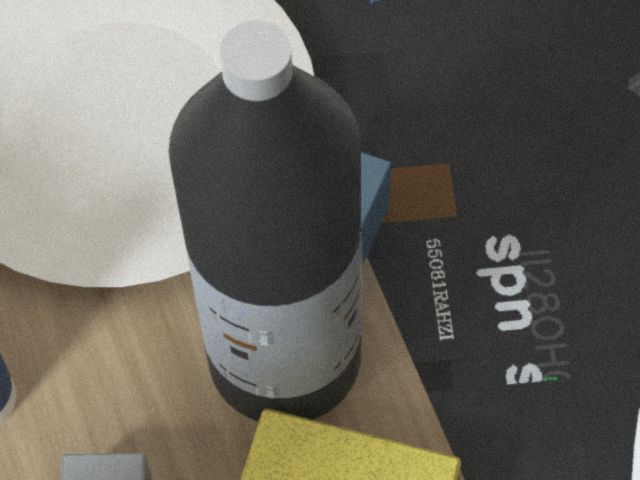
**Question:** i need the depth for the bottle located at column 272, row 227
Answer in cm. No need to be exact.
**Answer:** ~79 cm

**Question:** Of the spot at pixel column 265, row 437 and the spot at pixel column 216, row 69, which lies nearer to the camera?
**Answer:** the spot at pixel column 265, row 437

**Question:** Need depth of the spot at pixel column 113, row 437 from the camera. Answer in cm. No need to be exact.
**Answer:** ~100 cm

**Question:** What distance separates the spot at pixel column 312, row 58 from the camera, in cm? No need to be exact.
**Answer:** ~111 cm

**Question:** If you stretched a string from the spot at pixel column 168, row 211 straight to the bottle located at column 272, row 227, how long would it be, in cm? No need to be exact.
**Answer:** ~27 cm

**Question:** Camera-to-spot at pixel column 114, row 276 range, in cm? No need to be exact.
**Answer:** ~102 cm

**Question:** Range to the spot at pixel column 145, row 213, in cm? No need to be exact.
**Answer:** ~106 cm

